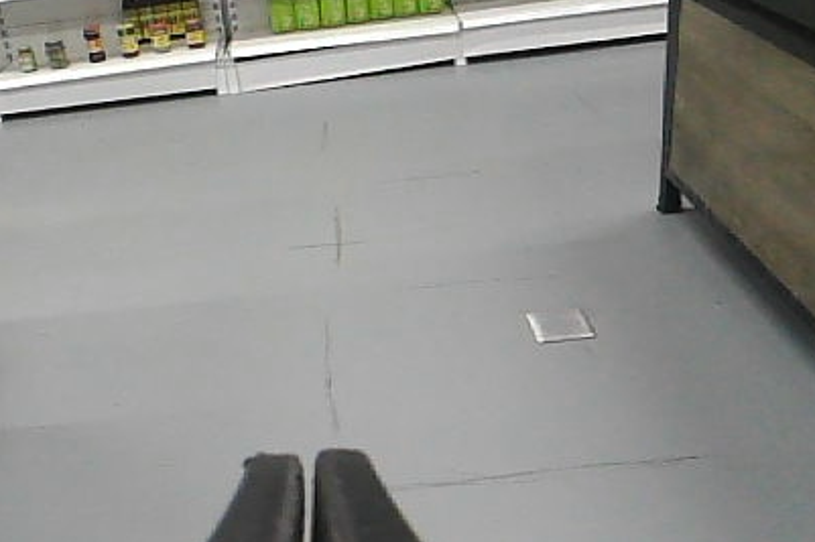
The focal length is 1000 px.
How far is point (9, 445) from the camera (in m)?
1.880
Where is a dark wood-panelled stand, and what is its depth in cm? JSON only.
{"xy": [807, 141], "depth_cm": 164.9}
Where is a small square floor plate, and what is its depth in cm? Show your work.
Location: (551, 327)
Edge pixels: (532, 329), (591, 323)
Apparent size = sqrt((591 - 532)^2 + (329 - 323)^2) = 59 px
Real size: about 11.7 cm
Depth = focal length * real size / apparent size = 1000 * 11.7 / 59 = 198.3 cm
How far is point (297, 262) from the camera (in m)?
2.455
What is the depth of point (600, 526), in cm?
148.3
